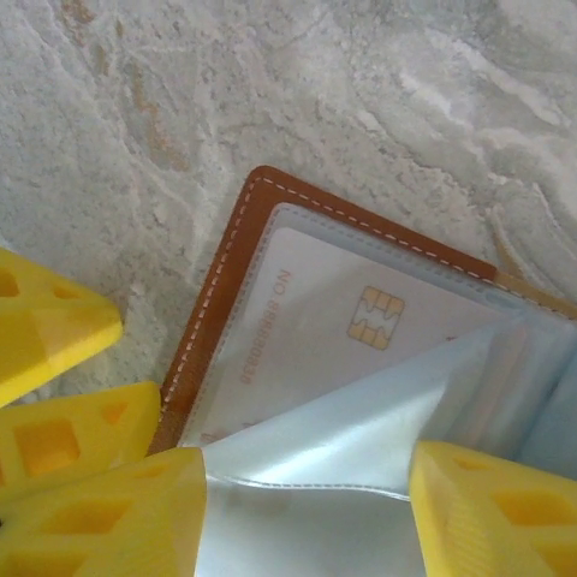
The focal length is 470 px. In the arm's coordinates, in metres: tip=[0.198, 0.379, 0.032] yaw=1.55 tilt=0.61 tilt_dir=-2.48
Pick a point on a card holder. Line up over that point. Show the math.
Card holder: at (220, 277)
Spot straight below the gripper: (314, 462)
Offset right in the picture ≈ -0.025 m
Offset up in the picture ≈ 0.038 m
Picture right, in the arm's axes = (cos(yaw), sin(yaw)) = (cos(1.55), sin(1.55)) = (0.021, 1.000)
Picture up, in the arm's axes = (-sin(yaw), cos(yaw)) = (-1.000, 0.021)
Move = offset right · picture right + offset up · picture up = -0.025 · (0.021, 1.000) + 0.038 · (-1.000, 0.021) = (-0.039, -0.024) m
New position = tip + move = (0.198, 0.379) + (-0.039, -0.024) = (0.159, 0.355) m
Length of the move = √((-0.039)² + (-0.024)²) = 0.046 m
Lined up before the move (within 0.02 m)? 0.046 ≥ 0.02, so no
